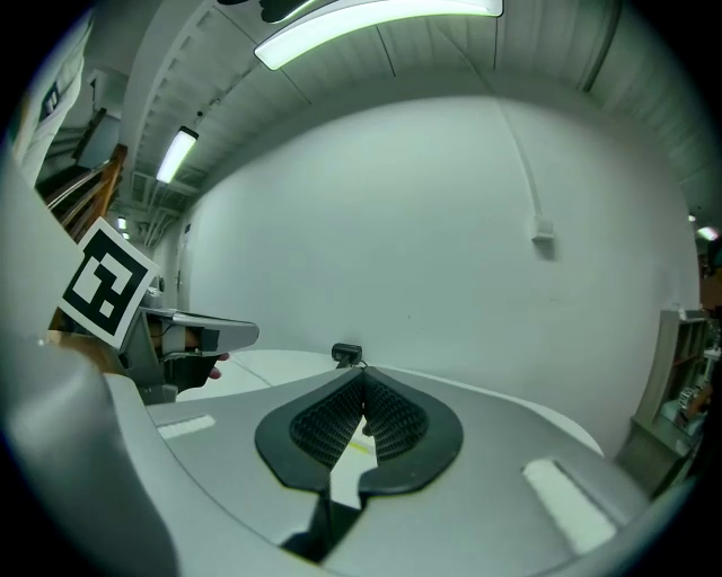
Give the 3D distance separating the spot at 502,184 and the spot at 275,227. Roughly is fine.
1.20 m
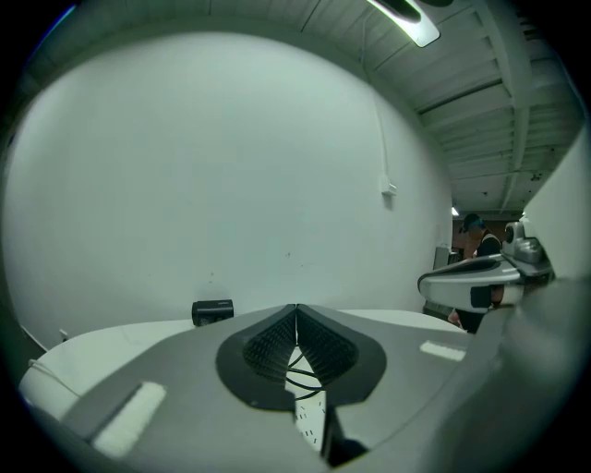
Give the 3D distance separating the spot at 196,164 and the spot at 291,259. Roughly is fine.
0.43 m
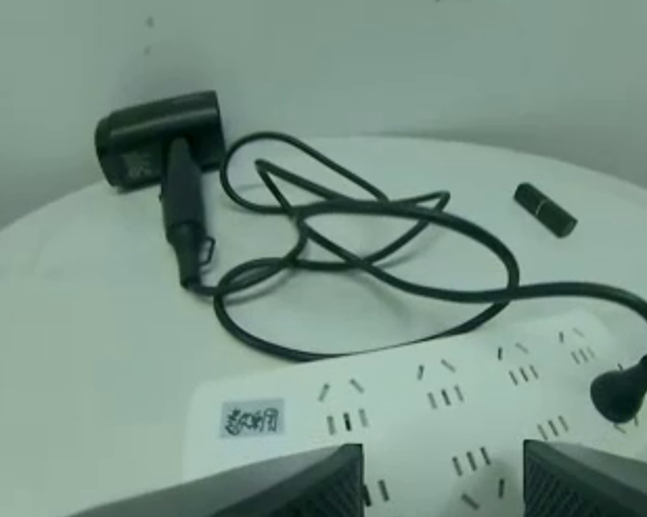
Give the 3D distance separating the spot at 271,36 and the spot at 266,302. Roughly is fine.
0.27 m
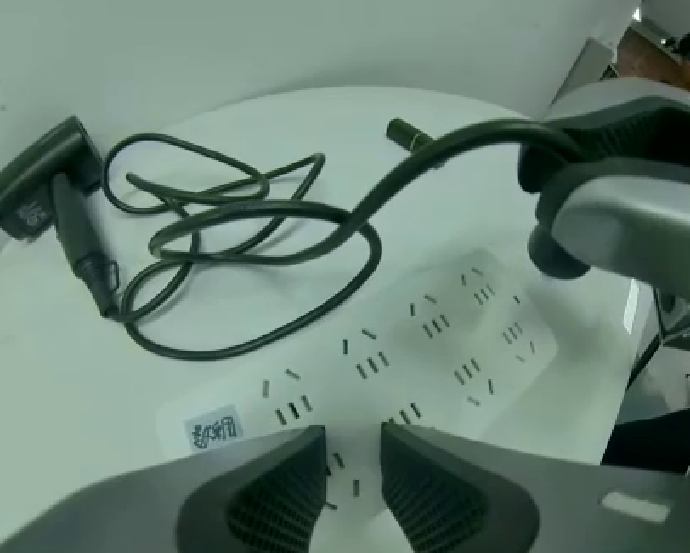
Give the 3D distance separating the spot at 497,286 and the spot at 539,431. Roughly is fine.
0.10 m
